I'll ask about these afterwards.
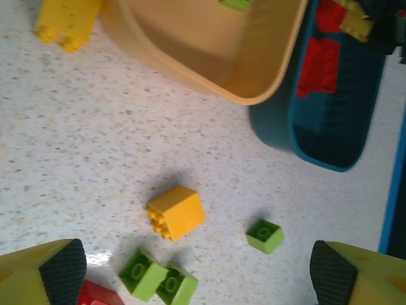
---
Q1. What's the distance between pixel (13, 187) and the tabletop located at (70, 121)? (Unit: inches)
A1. Roughly 2.4 in

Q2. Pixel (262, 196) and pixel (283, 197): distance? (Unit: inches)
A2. Roughly 1.7 in

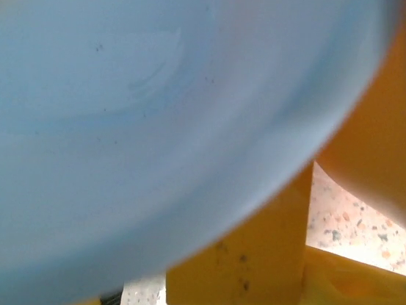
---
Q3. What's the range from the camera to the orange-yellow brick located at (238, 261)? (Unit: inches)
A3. Roughly 2.5 in

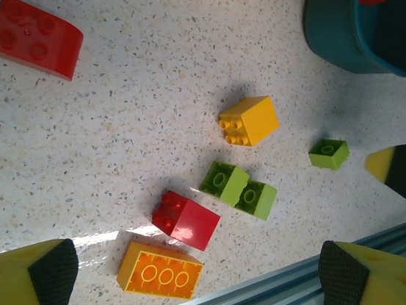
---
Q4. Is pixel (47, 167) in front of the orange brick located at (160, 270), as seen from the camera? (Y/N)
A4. Y

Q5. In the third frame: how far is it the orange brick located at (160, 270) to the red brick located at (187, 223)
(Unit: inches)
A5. Roughly 1.7 in

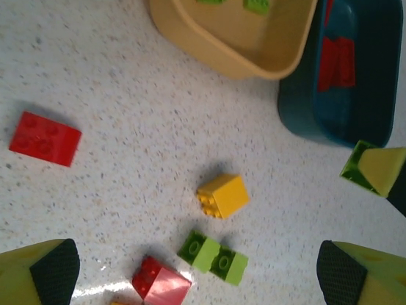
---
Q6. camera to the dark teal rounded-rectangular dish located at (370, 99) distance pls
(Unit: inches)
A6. Roughly 16.3 in

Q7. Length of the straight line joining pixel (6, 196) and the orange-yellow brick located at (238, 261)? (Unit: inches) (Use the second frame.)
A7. Roughly 3.0 in

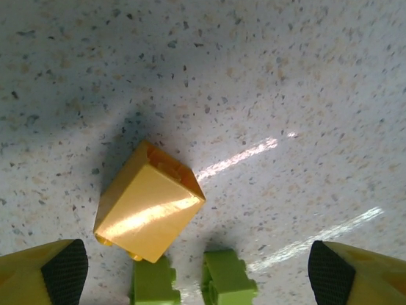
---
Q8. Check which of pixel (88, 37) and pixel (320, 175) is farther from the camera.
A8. Pixel (320, 175)

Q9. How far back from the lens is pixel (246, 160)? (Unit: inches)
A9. Roughly 6.1 in

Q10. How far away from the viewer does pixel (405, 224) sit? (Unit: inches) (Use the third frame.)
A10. Roughly 21.3 in

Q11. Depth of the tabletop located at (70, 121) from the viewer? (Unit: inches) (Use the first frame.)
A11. Roughly 8.5 in

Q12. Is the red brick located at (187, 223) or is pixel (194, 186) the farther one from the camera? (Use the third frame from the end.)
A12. Pixel (194, 186)

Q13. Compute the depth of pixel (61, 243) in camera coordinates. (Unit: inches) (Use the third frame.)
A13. Roughly 3.3 in

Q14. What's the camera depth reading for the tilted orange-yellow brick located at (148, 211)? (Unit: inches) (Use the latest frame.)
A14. Roughly 4.6 in

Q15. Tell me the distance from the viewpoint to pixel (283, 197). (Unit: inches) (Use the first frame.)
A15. Roughly 15.2 in

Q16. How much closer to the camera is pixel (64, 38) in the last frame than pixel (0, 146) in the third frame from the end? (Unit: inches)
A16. 2.2 in

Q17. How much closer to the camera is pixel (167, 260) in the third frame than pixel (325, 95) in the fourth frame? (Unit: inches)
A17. 7.4 in

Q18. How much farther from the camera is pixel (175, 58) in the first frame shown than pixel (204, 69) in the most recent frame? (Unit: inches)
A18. 4.9 in

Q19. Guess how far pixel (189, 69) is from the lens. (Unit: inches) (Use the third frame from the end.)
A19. Roughly 9.6 in

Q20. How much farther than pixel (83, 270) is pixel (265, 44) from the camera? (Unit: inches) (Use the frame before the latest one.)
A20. Roughly 3.9 in

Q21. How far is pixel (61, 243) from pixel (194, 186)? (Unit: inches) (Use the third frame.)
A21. Roughly 7.0 in

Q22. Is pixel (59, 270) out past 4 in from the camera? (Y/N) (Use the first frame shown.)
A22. N

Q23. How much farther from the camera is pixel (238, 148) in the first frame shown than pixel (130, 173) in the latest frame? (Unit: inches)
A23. 8.1 in

